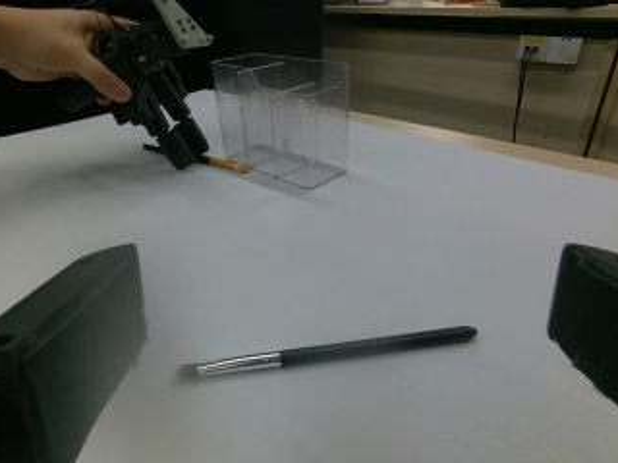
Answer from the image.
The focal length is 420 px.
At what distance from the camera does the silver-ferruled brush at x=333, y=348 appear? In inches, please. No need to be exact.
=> 8 in
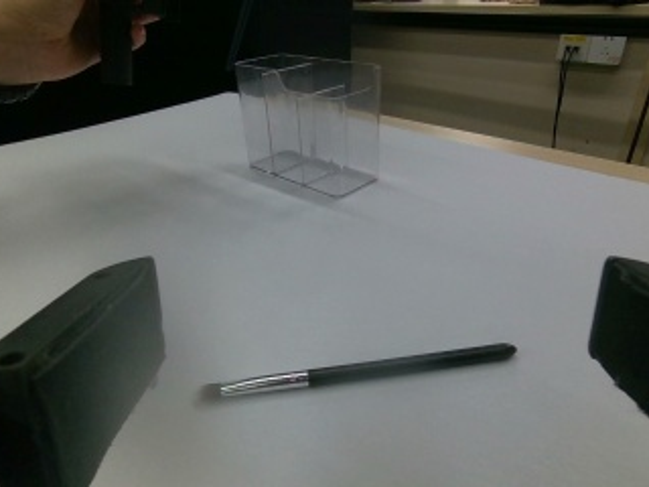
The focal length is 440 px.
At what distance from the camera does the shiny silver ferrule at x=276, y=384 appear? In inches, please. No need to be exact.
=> 8 in
